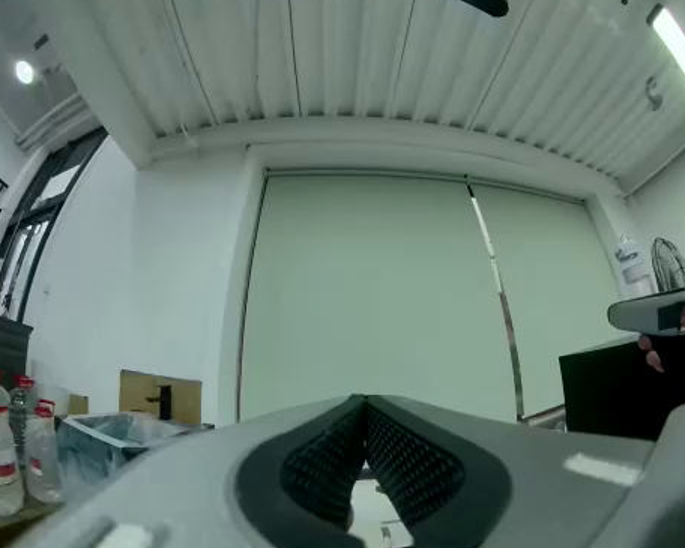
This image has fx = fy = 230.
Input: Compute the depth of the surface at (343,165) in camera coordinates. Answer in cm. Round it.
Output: About 186 cm
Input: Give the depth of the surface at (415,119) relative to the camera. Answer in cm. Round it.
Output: About 170 cm
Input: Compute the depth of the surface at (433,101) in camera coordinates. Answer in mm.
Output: About 1536 mm
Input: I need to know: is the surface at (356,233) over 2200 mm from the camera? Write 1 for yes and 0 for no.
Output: 0
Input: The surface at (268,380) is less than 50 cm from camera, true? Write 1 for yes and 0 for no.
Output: 0
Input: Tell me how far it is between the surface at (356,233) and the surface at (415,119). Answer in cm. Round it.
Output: About 117 cm
